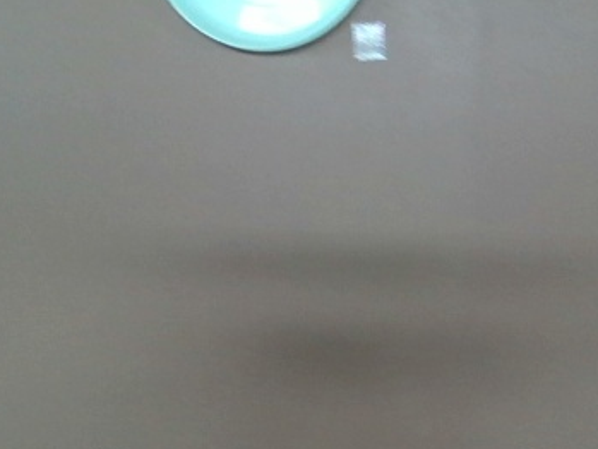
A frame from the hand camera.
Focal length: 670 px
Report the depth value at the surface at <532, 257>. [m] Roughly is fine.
0.56 m.
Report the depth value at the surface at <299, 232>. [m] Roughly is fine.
0.58 m.
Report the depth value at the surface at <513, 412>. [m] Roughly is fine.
0.58 m.
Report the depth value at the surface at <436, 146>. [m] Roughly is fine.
0.56 m.
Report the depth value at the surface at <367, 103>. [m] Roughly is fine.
0.56 m.
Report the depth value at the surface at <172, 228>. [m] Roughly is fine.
0.60 m.
